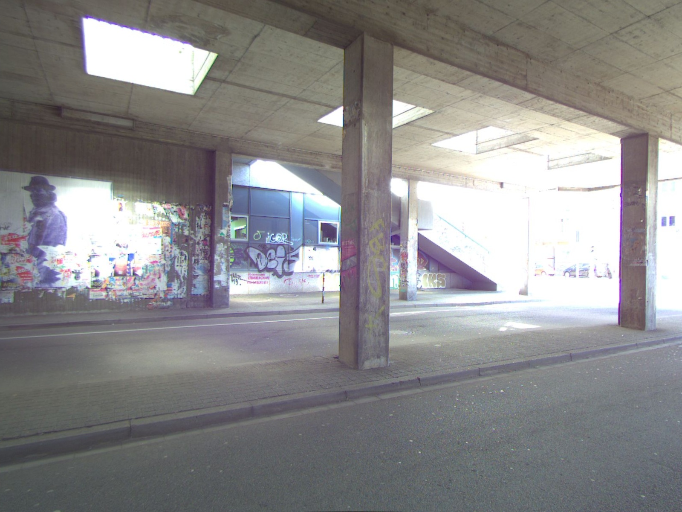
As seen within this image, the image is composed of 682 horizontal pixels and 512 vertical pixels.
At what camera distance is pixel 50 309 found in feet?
35.1

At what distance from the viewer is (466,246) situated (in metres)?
19.8

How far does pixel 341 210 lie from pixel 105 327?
636cm

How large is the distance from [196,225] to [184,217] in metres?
0.39

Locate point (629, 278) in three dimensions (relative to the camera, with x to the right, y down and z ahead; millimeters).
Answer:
(6281, 476, 8857)

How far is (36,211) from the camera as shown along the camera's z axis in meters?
10.5

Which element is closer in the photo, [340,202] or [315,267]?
[340,202]

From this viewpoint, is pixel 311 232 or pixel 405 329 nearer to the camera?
pixel 405 329

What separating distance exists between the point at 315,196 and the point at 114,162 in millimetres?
8244

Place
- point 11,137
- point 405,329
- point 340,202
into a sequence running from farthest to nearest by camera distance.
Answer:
point 11,137, point 405,329, point 340,202

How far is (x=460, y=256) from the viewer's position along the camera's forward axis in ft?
64.6

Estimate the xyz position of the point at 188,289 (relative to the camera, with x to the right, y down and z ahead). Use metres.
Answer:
(-4.37, 0.92, 12.27)

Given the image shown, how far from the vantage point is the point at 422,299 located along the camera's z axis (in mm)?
14931

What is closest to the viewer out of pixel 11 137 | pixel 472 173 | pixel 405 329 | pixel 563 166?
pixel 405 329

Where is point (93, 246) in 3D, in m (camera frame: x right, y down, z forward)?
(-6.39, -0.24, 11.14)

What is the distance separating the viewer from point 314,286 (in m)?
18.0

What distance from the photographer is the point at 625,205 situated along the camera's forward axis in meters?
8.95

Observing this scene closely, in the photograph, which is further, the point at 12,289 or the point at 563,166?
the point at 563,166

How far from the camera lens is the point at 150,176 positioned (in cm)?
1178

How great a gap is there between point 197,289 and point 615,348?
10388mm

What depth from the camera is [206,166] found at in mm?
12499

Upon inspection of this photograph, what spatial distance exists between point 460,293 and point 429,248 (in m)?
3.39

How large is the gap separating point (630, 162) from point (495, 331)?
4825 mm
